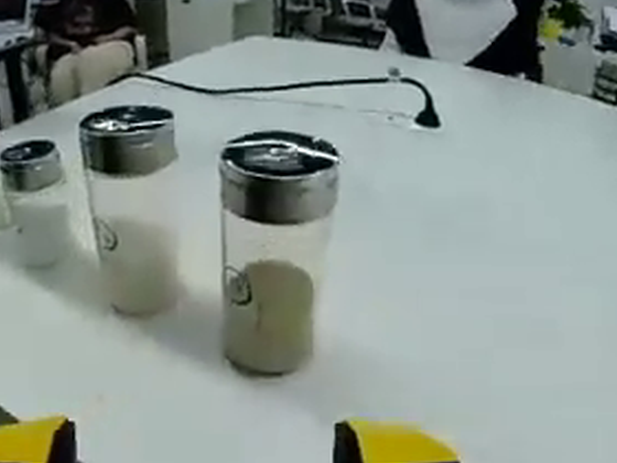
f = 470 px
In terms of distance to the camera, which is greater: pixel (x=133, y=461) or pixel (x=84, y=56)?
Answer:
pixel (x=84, y=56)
In this picture, how far from the camera is pixel (x=349, y=369) in mm? Just the number.
Answer:
272
From where this photo was taken, how far away is pixel (x=457, y=276) in mm? Just the number.
Answer:
364
Tell me the distance between the camera and pixel (x=472, y=93). (in mm) Just the number.
Answer:
905
What's the distance between pixel (x=516, y=95) and pixel (x=84, y=56) in mm? Just the number.
Answer:
1802
